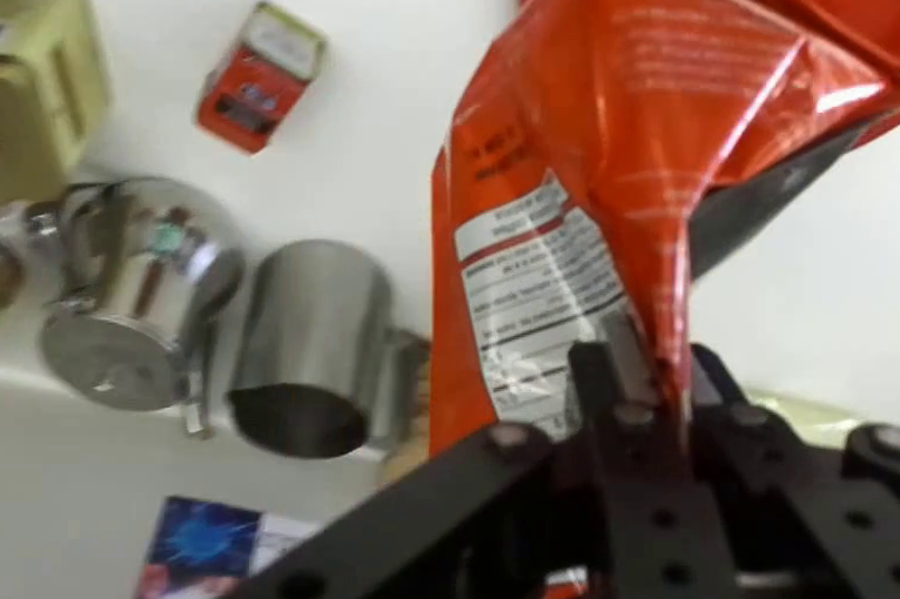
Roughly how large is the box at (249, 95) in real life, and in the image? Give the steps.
True size ≈ 8.1 cm
Edges: (221, 136), (300, 21)
Size in the image = √((300 - 221)² + (136 - 21)²) = 140 px
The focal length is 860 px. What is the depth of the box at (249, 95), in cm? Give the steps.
Depth = focal length · true size / size in the image = 860 · 8.1 / 140 = 49.8 cm
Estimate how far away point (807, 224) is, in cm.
59.8
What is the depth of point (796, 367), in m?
0.714
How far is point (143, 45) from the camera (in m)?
0.519
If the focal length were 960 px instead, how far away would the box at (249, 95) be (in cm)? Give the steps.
Depth = focal length · true size / size in the image = 960 · 8.1 / 140 = 55.5 cm
